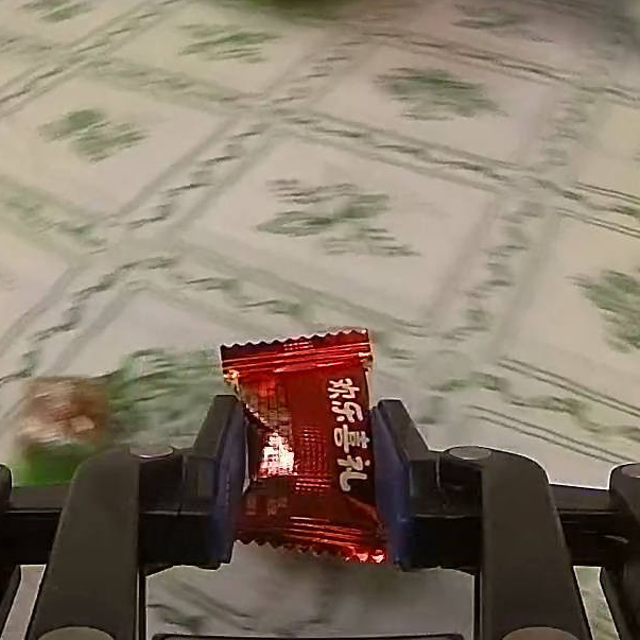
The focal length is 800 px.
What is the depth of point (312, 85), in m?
0.307
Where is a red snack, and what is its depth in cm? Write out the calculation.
Position in the image: (306, 386)
Endpoints: (294, 339), (309, 551)
Span in the image = √((309 − 294)² + (551 − 339)²) = 213 px
Physical span ≈ 3.8 cm
Depth = focal length × physical span / span in the image = 800 × 3.8 / 213 = 14.3 cm
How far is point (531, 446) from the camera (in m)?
0.176
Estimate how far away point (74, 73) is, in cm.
31.8
